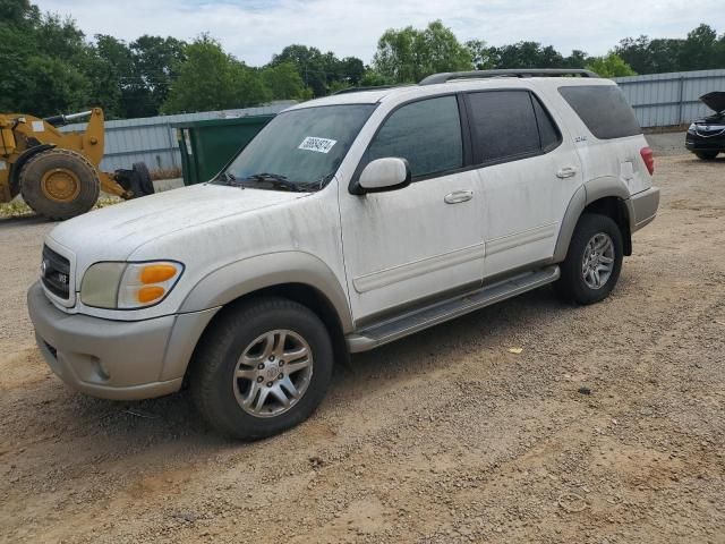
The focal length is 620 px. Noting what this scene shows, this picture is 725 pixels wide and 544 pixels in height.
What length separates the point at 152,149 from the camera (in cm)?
2262

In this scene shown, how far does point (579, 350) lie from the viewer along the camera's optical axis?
4.38 meters

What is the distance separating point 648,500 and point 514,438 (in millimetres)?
732

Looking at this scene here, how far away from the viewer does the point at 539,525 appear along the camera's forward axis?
2.62 m

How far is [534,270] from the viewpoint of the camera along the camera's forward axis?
4.80m

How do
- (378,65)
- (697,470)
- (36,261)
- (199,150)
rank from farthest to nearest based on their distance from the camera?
(378,65), (199,150), (36,261), (697,470)

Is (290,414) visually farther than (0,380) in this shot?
No

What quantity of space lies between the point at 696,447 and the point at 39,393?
13.2 feet

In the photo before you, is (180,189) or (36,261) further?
(36,261)

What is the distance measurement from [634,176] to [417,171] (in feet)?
8.01

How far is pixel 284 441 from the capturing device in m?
3.42

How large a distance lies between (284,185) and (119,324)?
1.30 meters

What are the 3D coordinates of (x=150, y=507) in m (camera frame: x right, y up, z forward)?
(-1.00, -1.11, 2.92)

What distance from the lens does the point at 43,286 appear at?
3625 mm

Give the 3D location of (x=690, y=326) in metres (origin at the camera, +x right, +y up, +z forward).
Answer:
(2.46, -0.41, 4.65)

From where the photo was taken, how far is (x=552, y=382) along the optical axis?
12.9 feet

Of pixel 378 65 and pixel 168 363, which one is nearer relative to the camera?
pixel 168 363

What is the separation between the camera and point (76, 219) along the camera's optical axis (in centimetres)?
372

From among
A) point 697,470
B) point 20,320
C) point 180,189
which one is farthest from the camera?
point 20,320

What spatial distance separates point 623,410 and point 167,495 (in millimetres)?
2500

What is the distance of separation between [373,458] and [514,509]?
784 mm

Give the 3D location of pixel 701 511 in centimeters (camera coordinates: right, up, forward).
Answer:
(145, -102, 264)

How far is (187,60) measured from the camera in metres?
45.4
